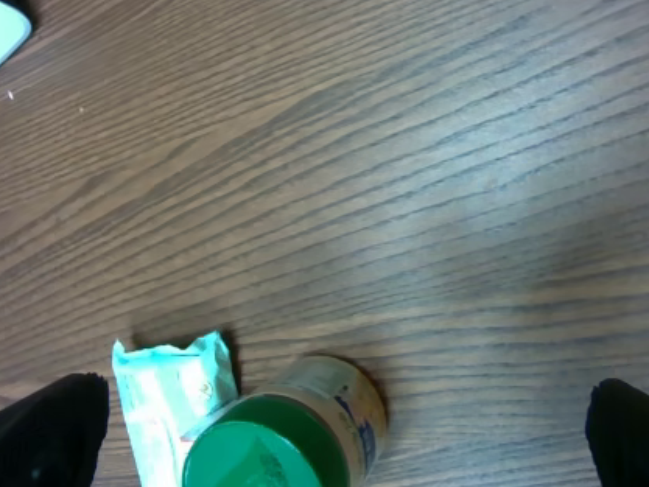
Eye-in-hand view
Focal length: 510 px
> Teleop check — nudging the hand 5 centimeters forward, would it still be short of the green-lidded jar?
yes
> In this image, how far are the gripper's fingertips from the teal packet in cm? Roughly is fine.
21 centimeters
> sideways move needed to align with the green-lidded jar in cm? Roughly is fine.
2 centimeters to the left
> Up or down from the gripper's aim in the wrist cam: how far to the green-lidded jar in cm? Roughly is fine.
8 centimeters down
